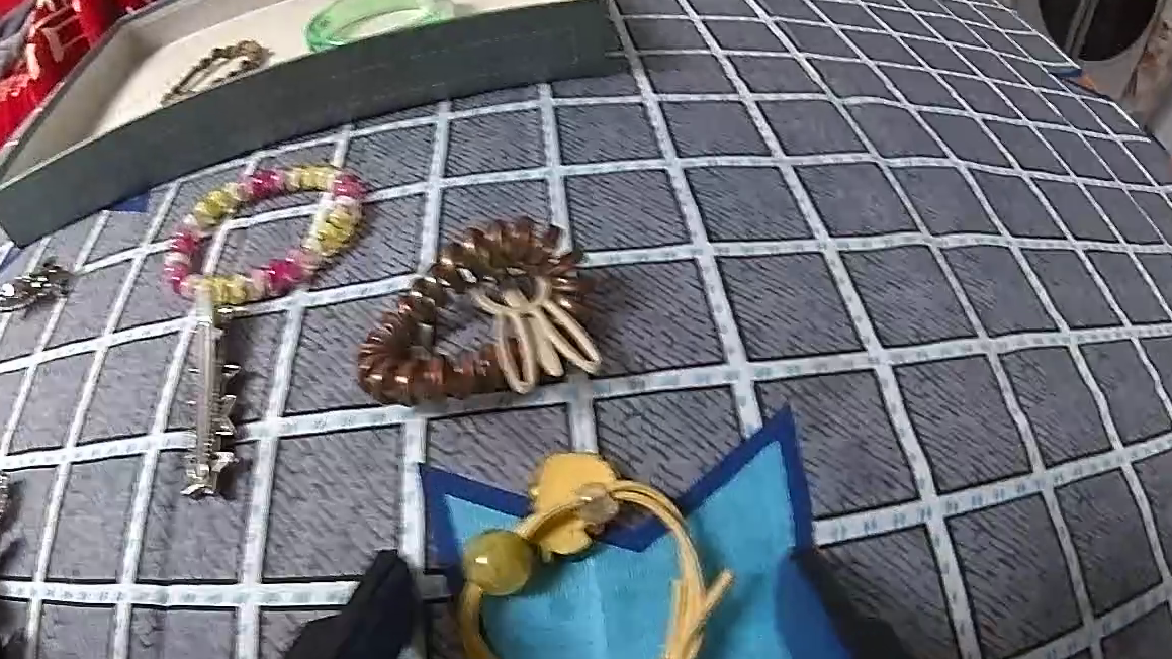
Which is it in the photo: is the brown hair clip up or down from the tray at 533,7?
Down

I'm curious, is the brown hair clip narrower than 12 centimetres? True or false?
True

